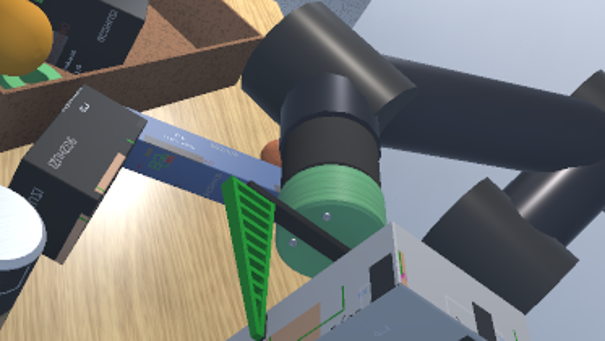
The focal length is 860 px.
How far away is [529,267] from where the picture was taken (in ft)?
2.115

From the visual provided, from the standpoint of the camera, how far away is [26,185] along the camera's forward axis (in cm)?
64.4

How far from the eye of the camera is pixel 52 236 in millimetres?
665

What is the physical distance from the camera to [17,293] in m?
0.540

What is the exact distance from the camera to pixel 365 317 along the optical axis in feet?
1.175

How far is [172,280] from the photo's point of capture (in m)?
0.737

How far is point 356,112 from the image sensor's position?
54.1cm

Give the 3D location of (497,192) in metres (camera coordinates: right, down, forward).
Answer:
(0.151, 0.017, 0.678)

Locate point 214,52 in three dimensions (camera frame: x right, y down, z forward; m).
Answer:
(-0.097, -0.129, 0.934)

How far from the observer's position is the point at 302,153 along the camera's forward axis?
0.515 metres

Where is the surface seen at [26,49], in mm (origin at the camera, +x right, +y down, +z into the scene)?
(-246, -108, 749)

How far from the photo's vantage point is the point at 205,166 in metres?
0.822
